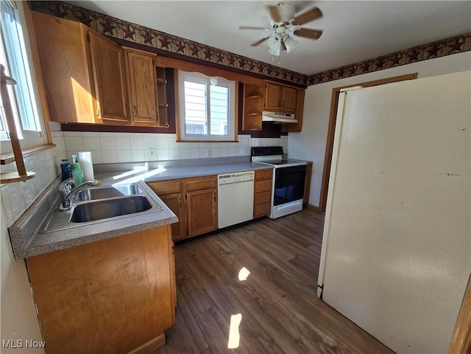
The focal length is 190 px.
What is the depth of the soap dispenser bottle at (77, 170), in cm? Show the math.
Opposite edges: (74, 155), (79, 185)
True size ≈ 26.5 cm
Apparent size = √((79 - 74)² + (185 - 155)²) = 30 px
Depth = focal length × true size / apparent size = 190 × 26.5 / 30 = 167.8 cm
